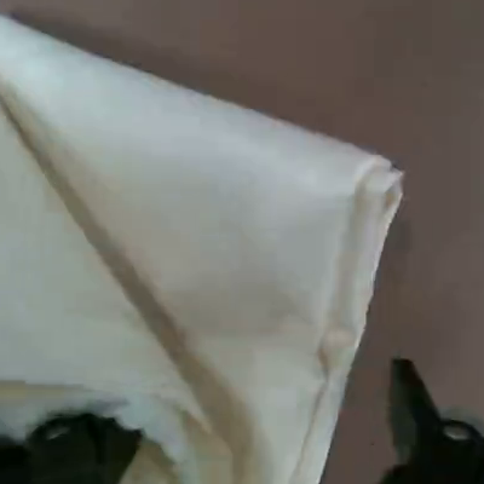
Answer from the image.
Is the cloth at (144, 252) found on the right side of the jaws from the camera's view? No
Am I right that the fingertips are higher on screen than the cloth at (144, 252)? No
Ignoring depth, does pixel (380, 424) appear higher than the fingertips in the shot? No
